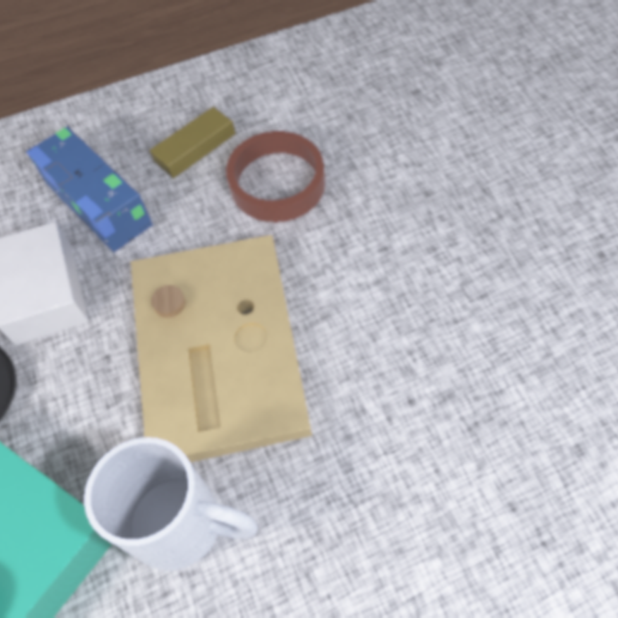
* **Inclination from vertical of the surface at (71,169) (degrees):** 90
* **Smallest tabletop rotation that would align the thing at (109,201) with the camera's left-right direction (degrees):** 48
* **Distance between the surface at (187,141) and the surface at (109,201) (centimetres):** 10.8
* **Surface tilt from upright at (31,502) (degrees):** 90
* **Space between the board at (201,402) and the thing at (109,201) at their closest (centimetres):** 3.0
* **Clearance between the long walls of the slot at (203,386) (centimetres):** 1.8
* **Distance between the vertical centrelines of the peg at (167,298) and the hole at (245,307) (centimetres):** 6.4
